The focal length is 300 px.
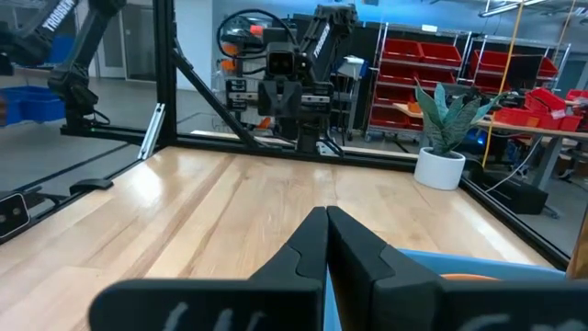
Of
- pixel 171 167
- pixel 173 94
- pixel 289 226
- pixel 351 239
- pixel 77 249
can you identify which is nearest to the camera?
pixel 351 239

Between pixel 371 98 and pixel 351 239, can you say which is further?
pixel 371 98

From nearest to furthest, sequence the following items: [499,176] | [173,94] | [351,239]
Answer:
[351,239] → [173,94] → [499,176]

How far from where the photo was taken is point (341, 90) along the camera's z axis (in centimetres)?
377.4

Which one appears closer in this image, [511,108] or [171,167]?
[171,167]

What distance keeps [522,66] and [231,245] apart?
415.6cm

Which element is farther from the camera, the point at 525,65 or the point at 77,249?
the point at 525,65

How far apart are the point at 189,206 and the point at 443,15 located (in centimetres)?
440.8

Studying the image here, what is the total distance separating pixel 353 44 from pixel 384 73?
20.42 inches

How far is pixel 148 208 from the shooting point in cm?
44.9

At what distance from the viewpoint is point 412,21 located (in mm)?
3764

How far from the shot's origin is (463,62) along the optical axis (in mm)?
3567

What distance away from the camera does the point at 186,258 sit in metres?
0.351

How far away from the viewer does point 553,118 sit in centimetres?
222.0

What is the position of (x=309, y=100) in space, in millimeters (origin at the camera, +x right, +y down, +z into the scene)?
(27, -117, 528)

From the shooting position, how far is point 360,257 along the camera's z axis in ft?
0.219

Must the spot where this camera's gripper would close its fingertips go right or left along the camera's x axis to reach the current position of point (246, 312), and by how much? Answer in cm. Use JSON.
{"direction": "left", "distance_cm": 1.6}

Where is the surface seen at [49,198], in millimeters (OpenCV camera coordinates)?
(-352, 46, 422)

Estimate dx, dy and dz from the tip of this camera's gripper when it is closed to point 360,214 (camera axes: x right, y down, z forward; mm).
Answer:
(101, 63, 391)

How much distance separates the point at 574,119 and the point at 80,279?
307.9 cm

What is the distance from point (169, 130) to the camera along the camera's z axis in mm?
726

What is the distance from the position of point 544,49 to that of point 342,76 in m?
2.626

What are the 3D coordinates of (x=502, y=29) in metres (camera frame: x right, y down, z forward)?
(2.779, -1.824, 3.924)

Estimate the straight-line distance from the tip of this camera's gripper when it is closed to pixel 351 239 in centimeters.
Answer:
3.3

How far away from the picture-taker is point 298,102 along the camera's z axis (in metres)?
0.487

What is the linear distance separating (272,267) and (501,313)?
40 millimetres

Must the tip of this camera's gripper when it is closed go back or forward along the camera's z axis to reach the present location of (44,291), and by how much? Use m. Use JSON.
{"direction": "forward", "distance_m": 0.174}
